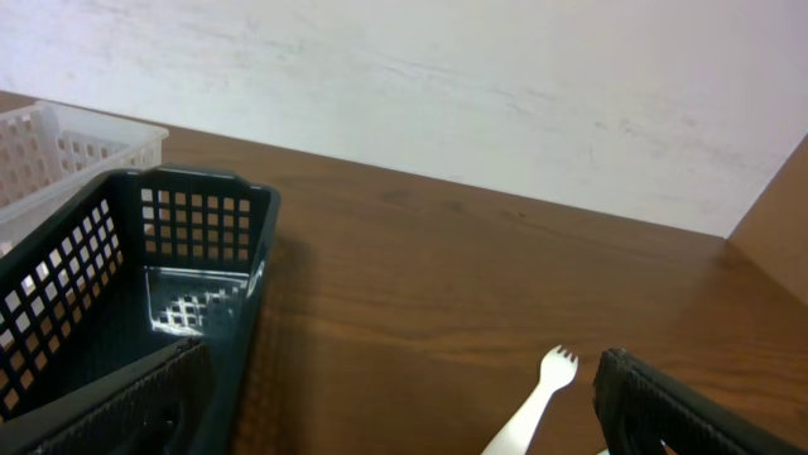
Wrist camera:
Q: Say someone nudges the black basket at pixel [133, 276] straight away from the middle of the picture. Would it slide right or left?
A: Left
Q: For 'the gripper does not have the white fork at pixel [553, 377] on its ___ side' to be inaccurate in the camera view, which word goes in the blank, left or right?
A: Right
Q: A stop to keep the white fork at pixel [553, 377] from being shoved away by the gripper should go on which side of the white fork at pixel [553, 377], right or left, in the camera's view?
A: Right
